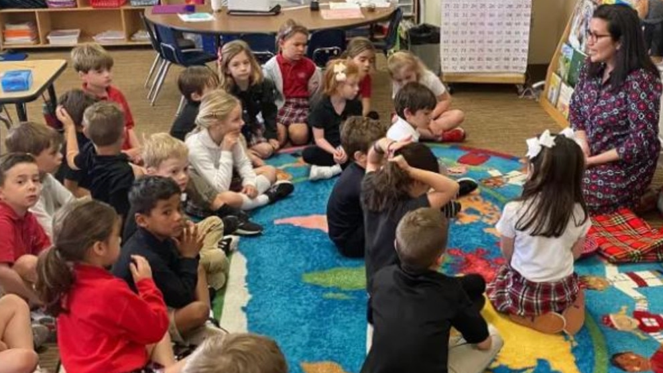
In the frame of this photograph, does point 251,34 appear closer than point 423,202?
No

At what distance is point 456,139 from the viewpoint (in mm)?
4784

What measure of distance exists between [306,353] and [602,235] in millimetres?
1579

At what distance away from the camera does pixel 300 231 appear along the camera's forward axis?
143 inches

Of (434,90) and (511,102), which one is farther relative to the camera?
(511,102)

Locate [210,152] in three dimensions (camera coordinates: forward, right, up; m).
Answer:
(3.81, -0.61, 0.17)

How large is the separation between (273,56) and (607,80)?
7.57ft

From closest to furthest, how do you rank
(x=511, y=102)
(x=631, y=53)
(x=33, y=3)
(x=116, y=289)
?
(x=116, y=289), (x=631, y=53), (x=511, y=102), (x=33, y=3)

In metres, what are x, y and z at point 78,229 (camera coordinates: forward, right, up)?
(2.14, -0.71, -0.12)

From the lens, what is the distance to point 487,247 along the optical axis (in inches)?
136

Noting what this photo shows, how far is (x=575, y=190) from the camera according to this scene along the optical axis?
9.02 feet

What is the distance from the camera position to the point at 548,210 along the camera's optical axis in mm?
2693

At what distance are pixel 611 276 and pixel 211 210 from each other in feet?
6.11

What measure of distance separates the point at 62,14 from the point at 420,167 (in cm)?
593

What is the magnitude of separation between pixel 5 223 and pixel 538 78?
4.57 metres

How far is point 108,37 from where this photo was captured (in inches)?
297

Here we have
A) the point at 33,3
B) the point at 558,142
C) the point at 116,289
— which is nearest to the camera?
the point at 116,289

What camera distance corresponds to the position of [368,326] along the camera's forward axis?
267cm

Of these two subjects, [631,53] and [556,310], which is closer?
[556,310]

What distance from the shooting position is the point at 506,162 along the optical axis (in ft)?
14.5

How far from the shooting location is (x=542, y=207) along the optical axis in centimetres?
270

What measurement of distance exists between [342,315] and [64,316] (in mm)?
1127

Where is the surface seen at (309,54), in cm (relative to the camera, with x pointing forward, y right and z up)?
(523, -15, 91)
